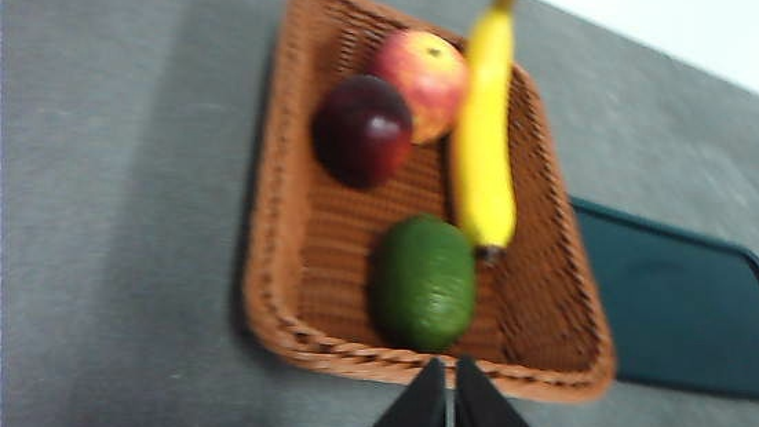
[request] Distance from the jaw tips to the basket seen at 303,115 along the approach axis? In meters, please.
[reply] 0.27
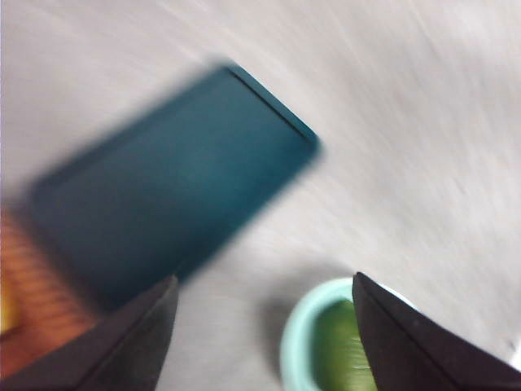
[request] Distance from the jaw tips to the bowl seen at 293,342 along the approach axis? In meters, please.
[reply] 0.15
